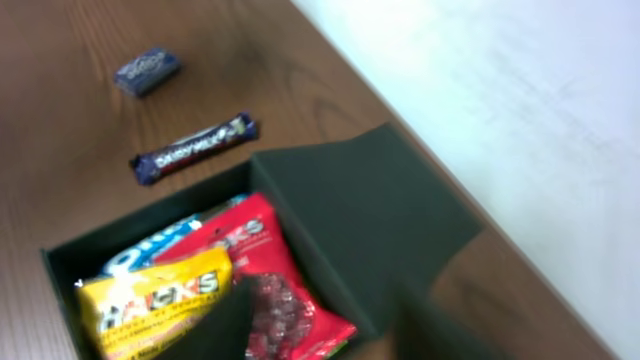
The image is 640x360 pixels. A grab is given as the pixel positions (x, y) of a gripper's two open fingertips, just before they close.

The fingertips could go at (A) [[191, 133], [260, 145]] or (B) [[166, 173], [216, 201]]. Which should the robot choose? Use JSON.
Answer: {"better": "A", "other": "finger_hits_object"}

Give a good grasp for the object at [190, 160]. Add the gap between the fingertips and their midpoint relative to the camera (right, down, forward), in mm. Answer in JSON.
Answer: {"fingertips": [[179, 135], [211, 171]], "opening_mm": 66, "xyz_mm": [-147, -31, 392]}

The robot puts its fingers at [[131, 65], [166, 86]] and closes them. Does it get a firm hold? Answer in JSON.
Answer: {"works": true}

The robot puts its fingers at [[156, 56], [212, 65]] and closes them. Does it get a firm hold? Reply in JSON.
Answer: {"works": false, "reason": "slips"}

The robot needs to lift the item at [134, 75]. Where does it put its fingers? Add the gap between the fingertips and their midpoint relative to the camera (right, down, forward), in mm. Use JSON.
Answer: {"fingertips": [[127, 60], [170, 91]], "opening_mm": 81, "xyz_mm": [-228, -139, 437]}

